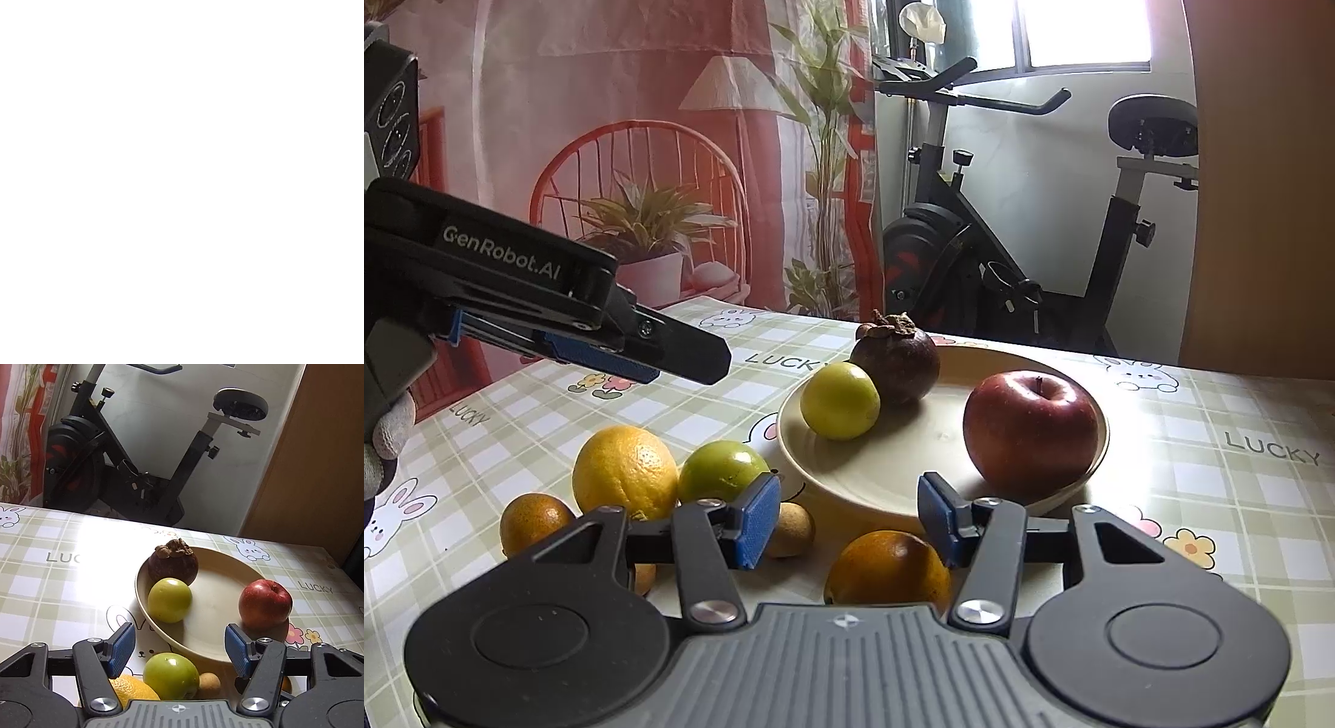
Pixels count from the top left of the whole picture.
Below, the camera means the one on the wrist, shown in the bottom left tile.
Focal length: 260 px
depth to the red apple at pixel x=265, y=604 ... 26 centimeters
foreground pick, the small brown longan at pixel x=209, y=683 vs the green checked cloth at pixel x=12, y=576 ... The small brown longan
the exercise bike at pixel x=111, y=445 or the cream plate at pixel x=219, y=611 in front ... The cream plate
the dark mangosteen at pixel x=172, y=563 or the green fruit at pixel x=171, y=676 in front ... The green fruit
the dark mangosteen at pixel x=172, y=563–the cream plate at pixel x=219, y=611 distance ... 9 centimeters
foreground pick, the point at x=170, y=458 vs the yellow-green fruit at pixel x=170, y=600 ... The yellow-green fruit at pixel x=170, y=600
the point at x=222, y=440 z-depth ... 118 centimeters
